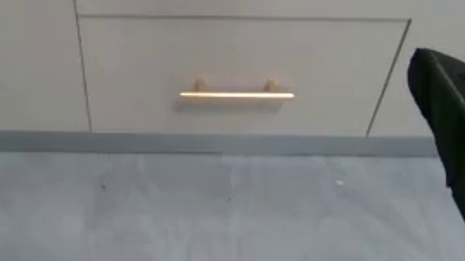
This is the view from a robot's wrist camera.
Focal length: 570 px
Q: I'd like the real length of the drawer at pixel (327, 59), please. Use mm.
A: ~440 millimeters.
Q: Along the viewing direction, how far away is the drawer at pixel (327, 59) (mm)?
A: ~797 millimeters.
